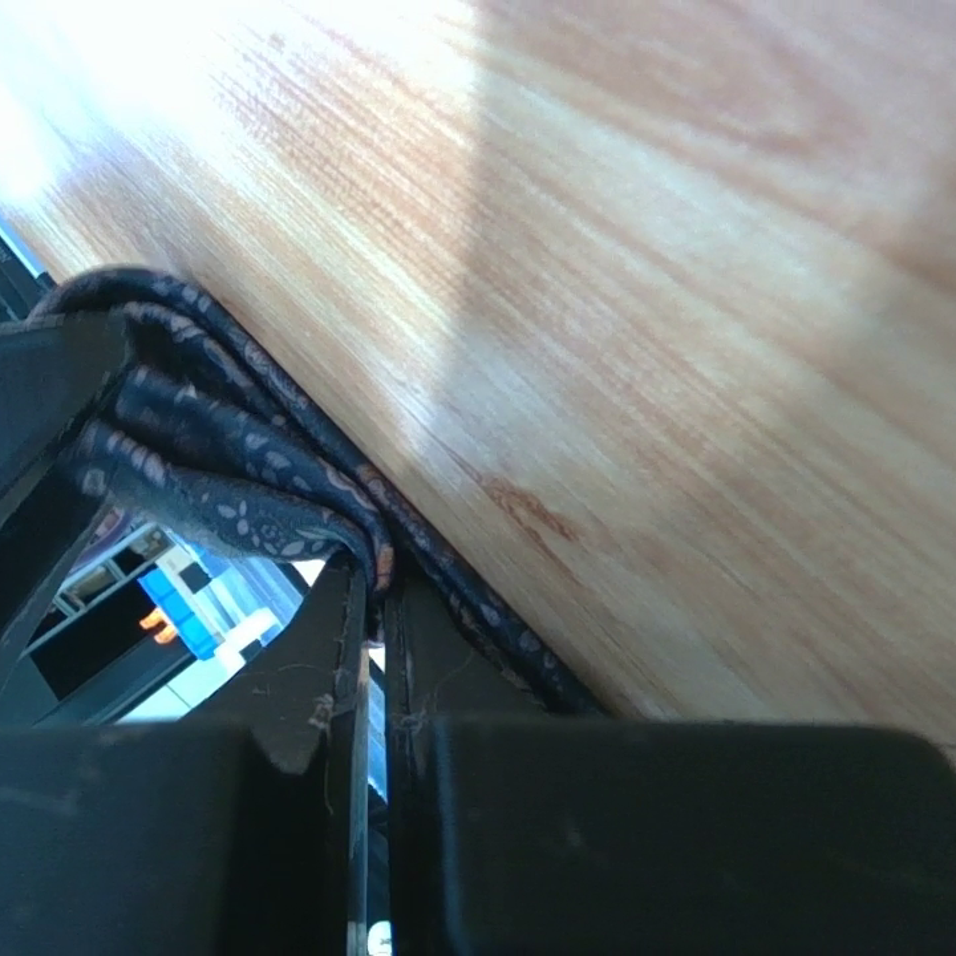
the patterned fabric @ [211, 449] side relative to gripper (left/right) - left
